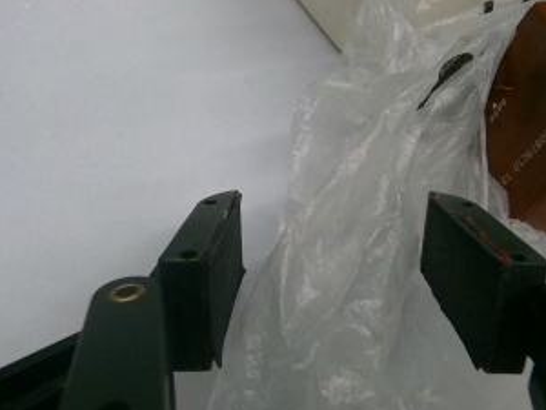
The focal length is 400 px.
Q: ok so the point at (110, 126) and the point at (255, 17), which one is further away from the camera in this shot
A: The point at (255, 17)
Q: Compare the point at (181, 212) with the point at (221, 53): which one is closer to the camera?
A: The point at (181, 212)
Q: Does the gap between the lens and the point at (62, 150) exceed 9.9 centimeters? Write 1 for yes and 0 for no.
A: 1
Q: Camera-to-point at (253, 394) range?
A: 8.6 centimeters
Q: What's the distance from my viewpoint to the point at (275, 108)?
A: 15.4 centimeters
